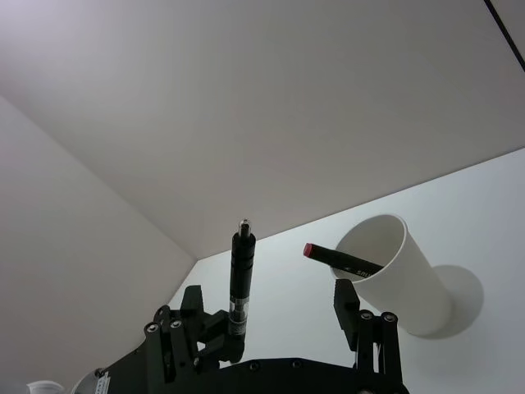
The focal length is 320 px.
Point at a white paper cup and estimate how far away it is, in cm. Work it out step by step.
Pixel: (407, 289)
Opposite edges: (356, 226), (422, 335)
Apparent size = √((422 − 356)² + (335 − 226)²) = 127 px
Actual size ≈ 12.9 cm
Depth = focal length × actual size ÷ apparent size = 320 × 12.9 ÷ 127 = 32.5 cm
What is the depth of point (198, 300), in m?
0.17
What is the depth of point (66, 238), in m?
0.85
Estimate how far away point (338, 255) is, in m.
0.33
